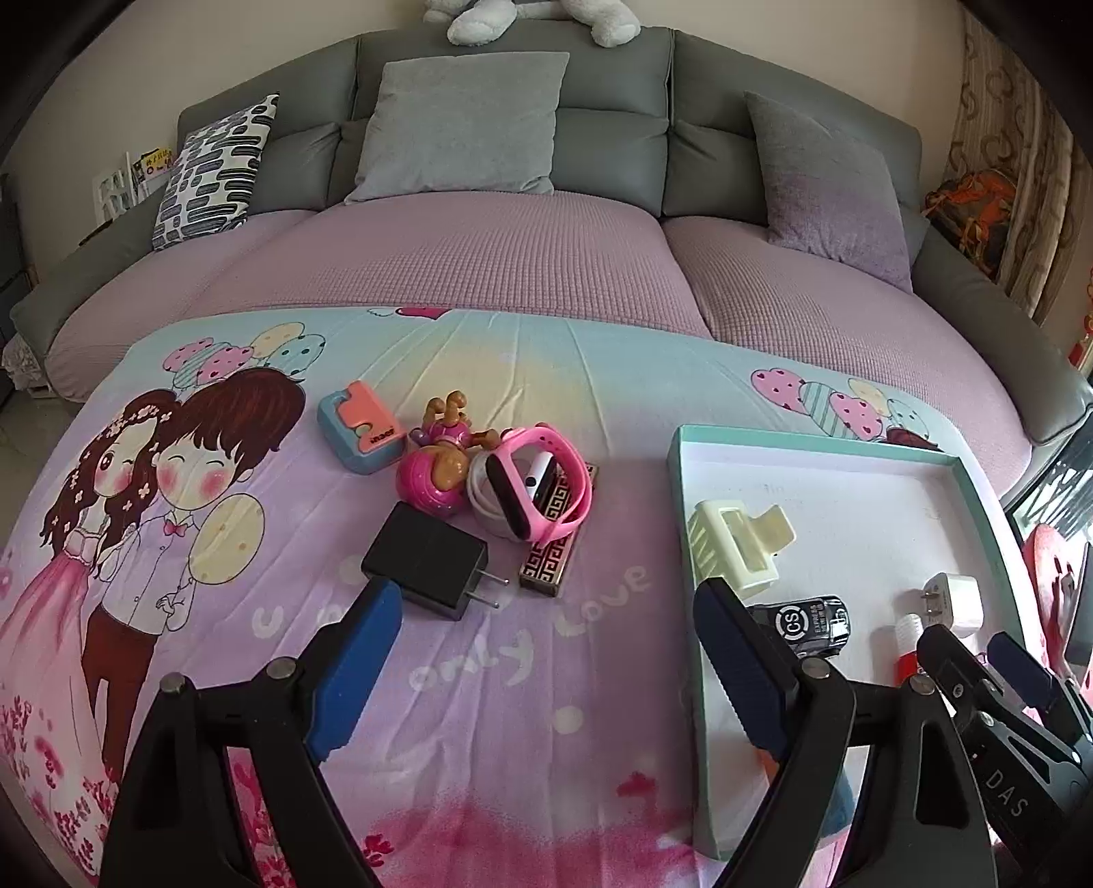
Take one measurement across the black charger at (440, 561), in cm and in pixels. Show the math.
True size ≈ 4.1 cm
Opposite edges: (420, 605), (457, 528)
Apparent size = sqrt((457 - 420)^2 + (605 - 528)^2) = 85 px
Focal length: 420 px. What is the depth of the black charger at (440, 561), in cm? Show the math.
Depth = focal length * true size / apparent size = 420 * 4.1 / 85 = 20.3 cm
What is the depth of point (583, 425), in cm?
27.6
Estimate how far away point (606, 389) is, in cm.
29.9
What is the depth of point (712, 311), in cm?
47.1
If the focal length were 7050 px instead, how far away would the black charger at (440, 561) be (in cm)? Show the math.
Depth = focal length * true size / apparent size = 7050 * 4.1 / 85 = 340.1 cm
